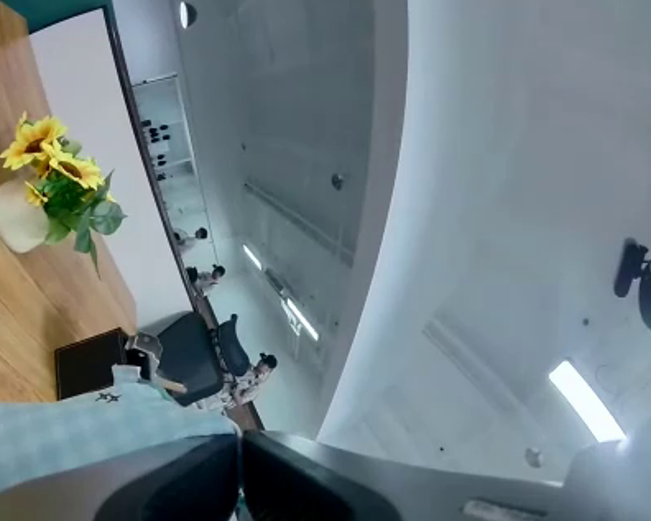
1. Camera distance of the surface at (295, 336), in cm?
about 478.6 centimetres
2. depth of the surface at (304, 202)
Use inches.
about 156.2 inches
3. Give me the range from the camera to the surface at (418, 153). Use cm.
about 149.3 centimetres
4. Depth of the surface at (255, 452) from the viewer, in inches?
about 3.1 inches
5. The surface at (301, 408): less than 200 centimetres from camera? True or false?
false
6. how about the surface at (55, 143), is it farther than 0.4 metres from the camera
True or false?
false
